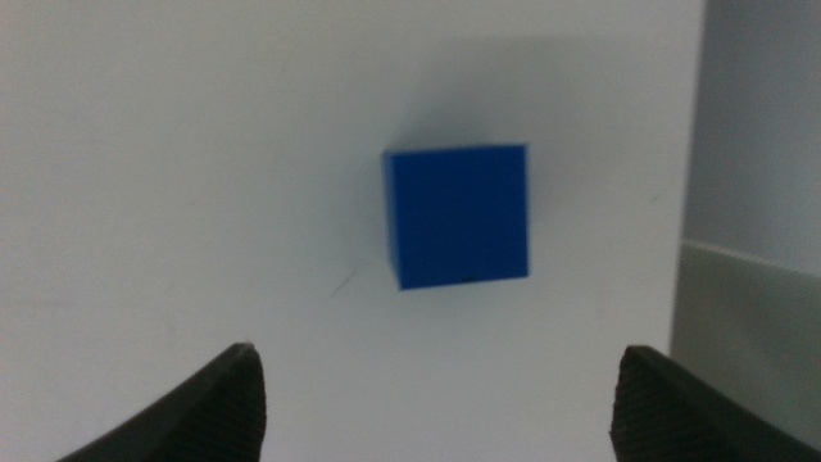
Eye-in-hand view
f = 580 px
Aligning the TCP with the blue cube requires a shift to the right.
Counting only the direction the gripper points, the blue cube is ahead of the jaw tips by 4.3 in.
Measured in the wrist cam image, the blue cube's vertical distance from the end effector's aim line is 0.4 in up.
